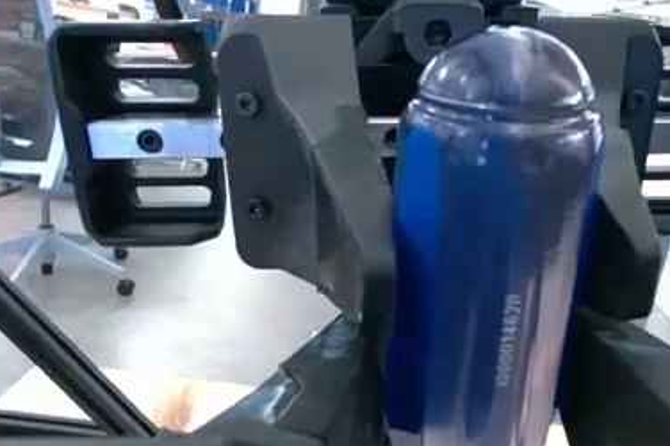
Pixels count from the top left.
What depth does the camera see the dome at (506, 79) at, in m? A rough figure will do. 0.07m
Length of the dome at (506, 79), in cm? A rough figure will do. 2cm
